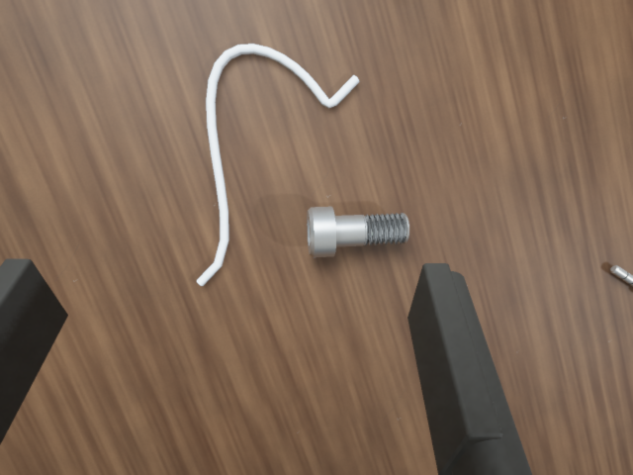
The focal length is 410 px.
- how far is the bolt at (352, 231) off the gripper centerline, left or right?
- 5 centimetres to the right.
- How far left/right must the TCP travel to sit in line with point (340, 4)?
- 4 centimetres to the right.
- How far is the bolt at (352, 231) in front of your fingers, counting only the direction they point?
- About 11 centimetres.
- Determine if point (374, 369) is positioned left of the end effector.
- No.
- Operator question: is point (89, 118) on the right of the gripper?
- No.
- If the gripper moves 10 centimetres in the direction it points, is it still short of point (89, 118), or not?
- Yes.
